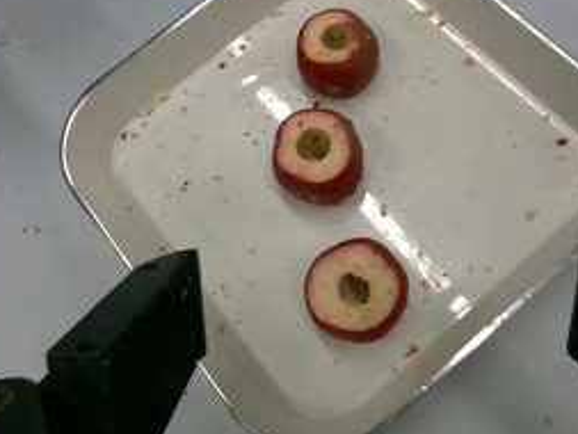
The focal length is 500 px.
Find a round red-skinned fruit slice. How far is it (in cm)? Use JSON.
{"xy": [357, 286], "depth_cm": 14.6}
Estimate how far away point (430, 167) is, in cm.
17.0
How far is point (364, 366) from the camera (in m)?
0.15
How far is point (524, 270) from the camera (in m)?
0.15
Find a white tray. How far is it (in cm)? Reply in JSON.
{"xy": [499, 133], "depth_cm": 17.0}
